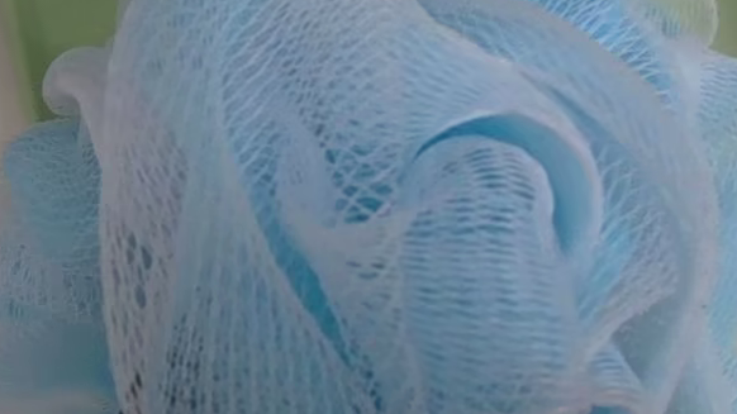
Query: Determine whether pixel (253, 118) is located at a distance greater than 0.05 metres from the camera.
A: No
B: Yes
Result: B
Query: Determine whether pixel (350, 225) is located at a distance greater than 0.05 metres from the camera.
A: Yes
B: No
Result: A
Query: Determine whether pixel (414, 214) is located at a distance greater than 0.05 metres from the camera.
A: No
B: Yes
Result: B
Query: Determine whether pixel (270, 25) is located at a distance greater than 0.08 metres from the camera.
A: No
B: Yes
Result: B
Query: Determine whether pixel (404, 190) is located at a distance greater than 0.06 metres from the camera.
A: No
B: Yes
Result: B
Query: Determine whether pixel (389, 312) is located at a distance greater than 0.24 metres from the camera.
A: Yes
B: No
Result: B
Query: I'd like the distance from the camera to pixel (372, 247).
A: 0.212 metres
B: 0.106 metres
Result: B
